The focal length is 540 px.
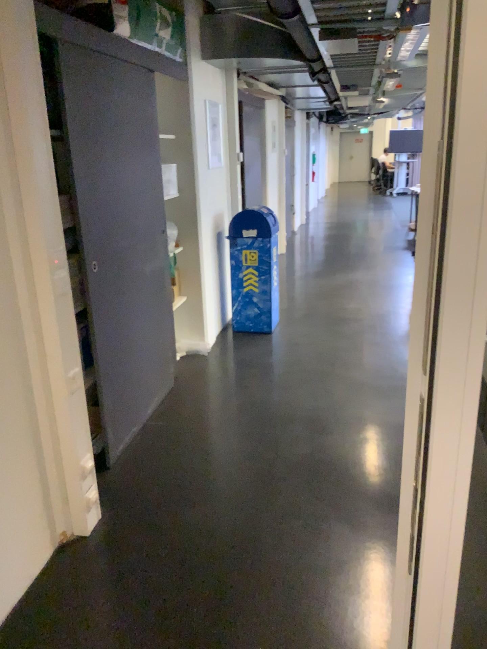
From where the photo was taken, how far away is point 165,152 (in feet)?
12.5

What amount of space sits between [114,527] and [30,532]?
40cm

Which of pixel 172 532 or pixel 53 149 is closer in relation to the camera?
pixel 53 149

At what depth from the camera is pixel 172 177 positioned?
3936 millimetres

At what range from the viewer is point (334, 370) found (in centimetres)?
394

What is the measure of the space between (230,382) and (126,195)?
1524 millimetres

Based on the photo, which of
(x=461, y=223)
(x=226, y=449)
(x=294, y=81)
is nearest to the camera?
(x=461, y=223)

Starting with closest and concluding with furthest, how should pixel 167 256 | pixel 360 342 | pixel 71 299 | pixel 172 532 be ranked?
1. pixel 71 299
2. pixel 172 532
3. pixel 167 256
4. pixel 360 342

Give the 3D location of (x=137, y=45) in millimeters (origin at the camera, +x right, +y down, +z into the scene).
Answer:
(-531, -1370, 2738)

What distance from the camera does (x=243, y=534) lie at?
2.29m

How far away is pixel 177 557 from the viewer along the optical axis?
2174 mm

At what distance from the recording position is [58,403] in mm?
2121

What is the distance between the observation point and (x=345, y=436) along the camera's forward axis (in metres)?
3.03

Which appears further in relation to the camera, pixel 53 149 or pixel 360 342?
pixel 360 342

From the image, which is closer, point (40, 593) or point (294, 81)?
point (40, 593)

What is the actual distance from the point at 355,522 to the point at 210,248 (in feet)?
9.14

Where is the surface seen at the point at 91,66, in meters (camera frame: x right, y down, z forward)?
(-0.69, -1.15, 2.49)

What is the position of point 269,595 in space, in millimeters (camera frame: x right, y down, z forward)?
(96, 1016, 1983)

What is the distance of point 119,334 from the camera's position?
287 centimetres

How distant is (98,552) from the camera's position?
7.24ft

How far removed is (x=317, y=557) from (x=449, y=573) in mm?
1422

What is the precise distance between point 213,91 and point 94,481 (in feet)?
10.8

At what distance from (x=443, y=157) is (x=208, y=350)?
3849mm
